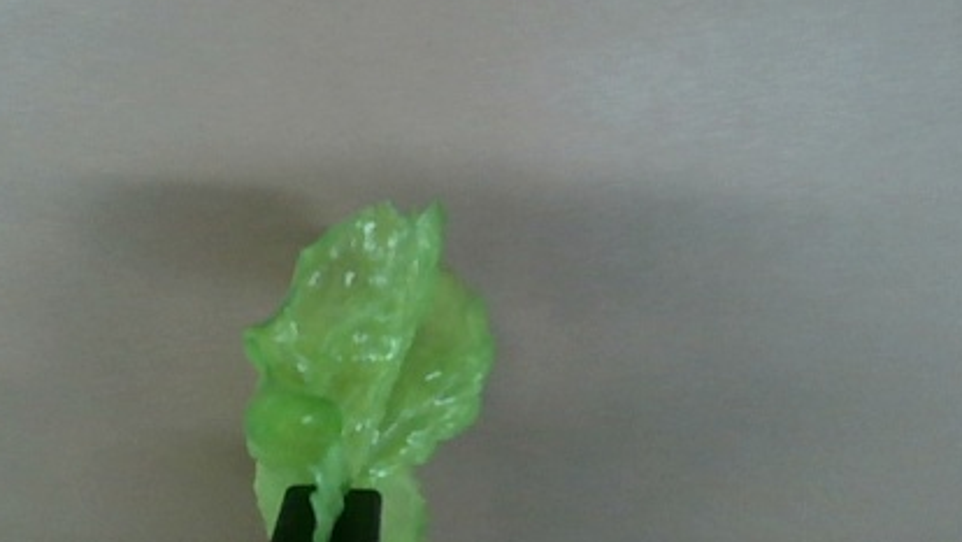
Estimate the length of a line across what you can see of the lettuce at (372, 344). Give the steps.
Real span ≈ 5.7 cm
Opposite edges: (314, 502), (423, 210)
Apparent span = √((423 − 314)² + (502 − 210)²) = 312 px
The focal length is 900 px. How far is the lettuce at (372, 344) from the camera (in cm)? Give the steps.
Distance from the camera = focal length × real span ÷ apparent span = 900 × 5.7 ÷ 312 = 16.4 cm
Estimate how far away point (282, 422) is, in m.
0.158
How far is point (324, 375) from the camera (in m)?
0.162
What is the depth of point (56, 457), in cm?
22.6
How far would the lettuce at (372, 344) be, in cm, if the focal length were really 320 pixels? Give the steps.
Distance from the camera = focal length × real span ÷ apparent span = 320 × 5.7 ÷ 312 = 5.8 cm
